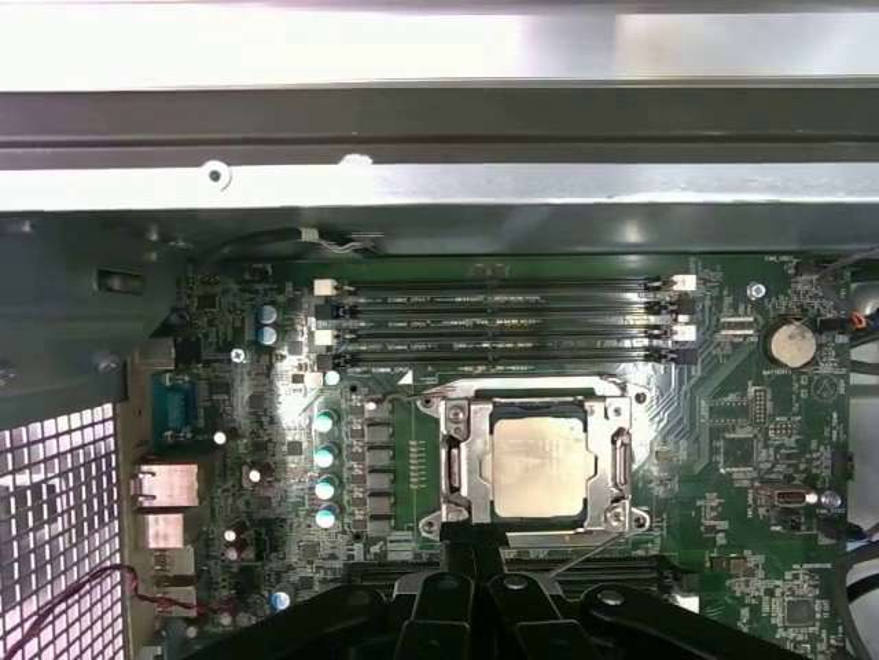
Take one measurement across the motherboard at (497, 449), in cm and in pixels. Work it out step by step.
True span ≈ 31.1 cm
Endpoints: (153, 442), (850, 457)
Span in pixels = √((850 - 153)² + (457 - 442)²) = 697 px
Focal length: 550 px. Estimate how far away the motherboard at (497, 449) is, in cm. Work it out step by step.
Distance from the camera = focal length × true span / span in pixels = 550 × 31.1 / 697 = 24.5 cm
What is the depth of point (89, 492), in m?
0.189
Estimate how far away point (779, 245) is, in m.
0.229
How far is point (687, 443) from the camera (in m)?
0.247
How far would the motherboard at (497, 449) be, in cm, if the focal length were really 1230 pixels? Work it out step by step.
Distance from the camera = focal length × true span / span in pixels = 1230 × 31.1 / 697 = 54.9 cm
